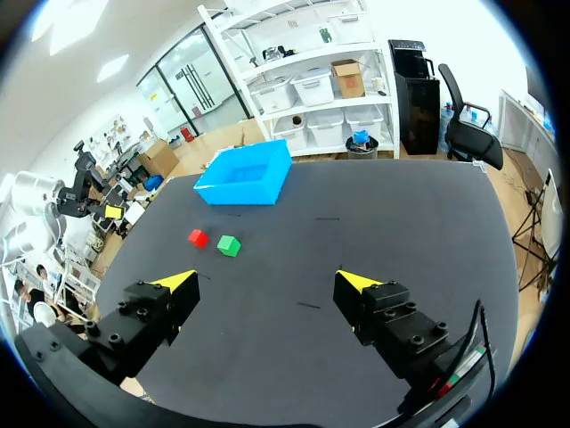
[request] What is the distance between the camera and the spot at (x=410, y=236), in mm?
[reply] ~245 mm
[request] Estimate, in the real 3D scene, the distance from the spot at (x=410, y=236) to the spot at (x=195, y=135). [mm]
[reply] ~4709 mm
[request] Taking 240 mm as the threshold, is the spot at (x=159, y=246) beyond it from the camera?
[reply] yes
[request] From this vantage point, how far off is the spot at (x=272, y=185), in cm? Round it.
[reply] ~41 cm
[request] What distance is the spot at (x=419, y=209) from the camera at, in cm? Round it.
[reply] ~26 cm
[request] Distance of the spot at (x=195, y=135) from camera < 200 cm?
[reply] no
